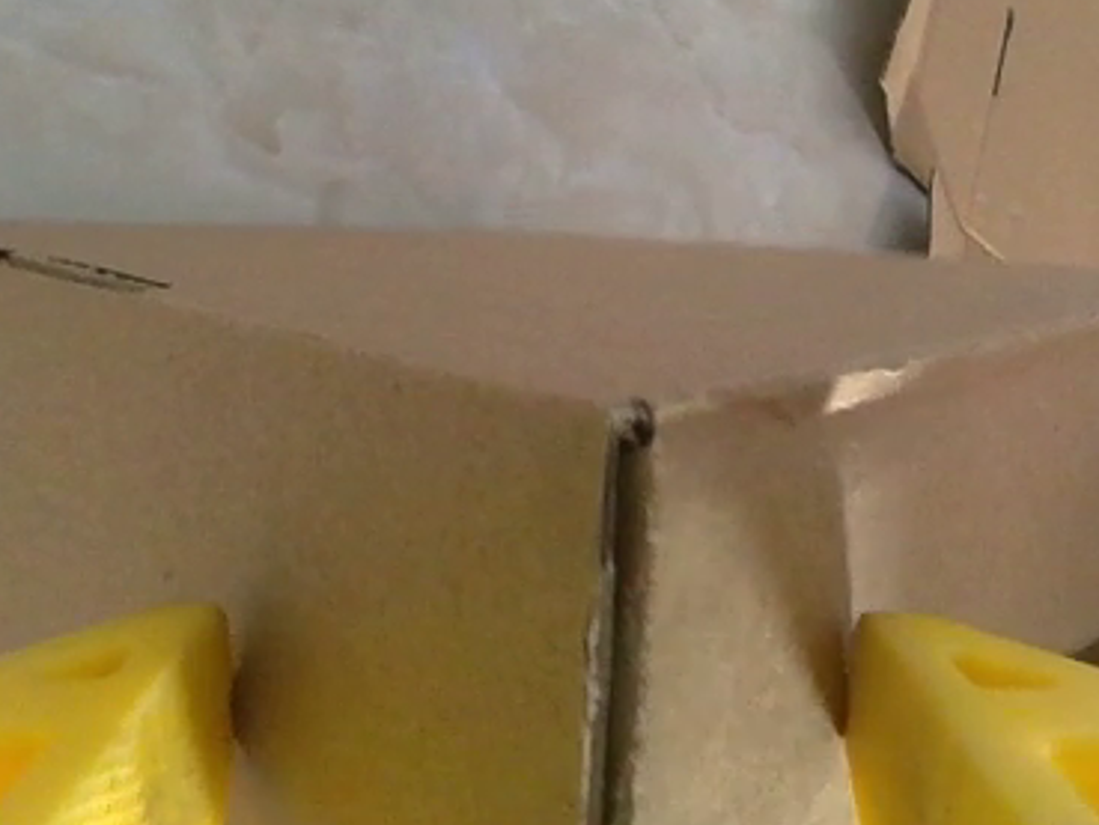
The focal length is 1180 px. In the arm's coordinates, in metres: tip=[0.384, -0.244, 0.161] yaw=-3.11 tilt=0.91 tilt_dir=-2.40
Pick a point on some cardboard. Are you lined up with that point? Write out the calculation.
Cardboard: pixel (1043, 126)
Going straight down, the gripper lands at: (541, 669)
Gap right in the image ≈ 0.400 m
Gap up in the image ≈ 0.111 m
Image right, in the arm's axes = (cos(yaw), sin(yaw)) = (cos(-3.11), sin(-3.11)) = (-1.000, -0.032)
Image up, in the arm's axes = (-sin(yaw), cos(yaw)) = (0.032, -1.000)
Move = gap right × image right + gap up × image up = 0.400 × (-1.000, -0.032) + 0.111 × (0.032, -1.000) = (-0.396, -0.124) m
Target = tip + move = (0.384, -0.244) + (-0.396, -0.124) = (-0.012, -0.368) m
Distance to move = √((-0.396)² + (-0.124)²) = 0.415 m
Lined up (within 0.02 m)? 0.415 ≥ 0.02, so no
